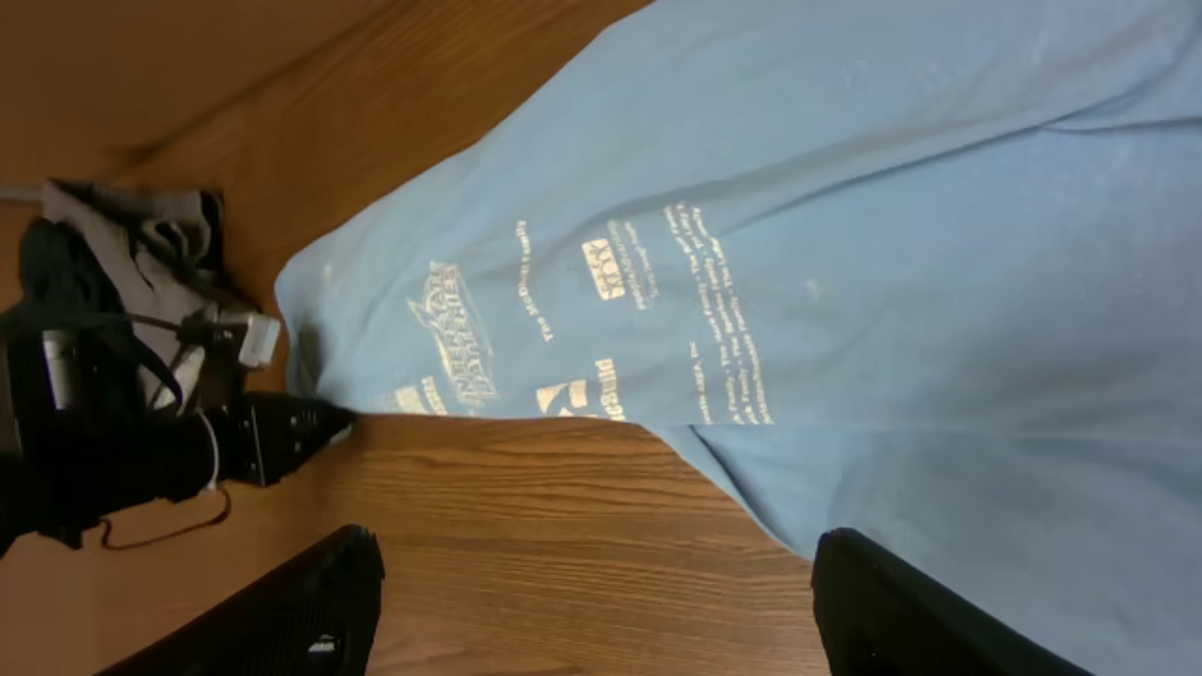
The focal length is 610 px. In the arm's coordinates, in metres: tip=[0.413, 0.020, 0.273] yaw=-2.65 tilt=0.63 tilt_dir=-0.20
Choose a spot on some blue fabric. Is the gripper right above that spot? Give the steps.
Blue fabric: pixel (812, 245)
Where the gripper would land: (842, 381)
Gap right in the image ≈ -0.018 m
Gap up in the image ≈ 0.077 m
Image right, in the arm's axes = (cos(yaw), sin(yaw)) = (cos(-2.65), sin(-2.65)) = (-0.882, -0.472)
Image up, in the arm's axes = (-sin(yaw), cos(yaw)) = (0.472, -0.882)
Move = gap right * image right + gap up * image up = -0.018 * (-0.882, -0.472) + 0.077 * (0.472, -0.882) = (0.052, -0.059) m
New position = tip + move = (0.413, 0.020) + (0.052, -0.059) = (0.465, -0.039) m
Length of the move = sqrt(0.052^2 + (-0.059)^2) = 0.079 m
Lined up (within 0.02 m)? 0.079 >= 0.02, so no
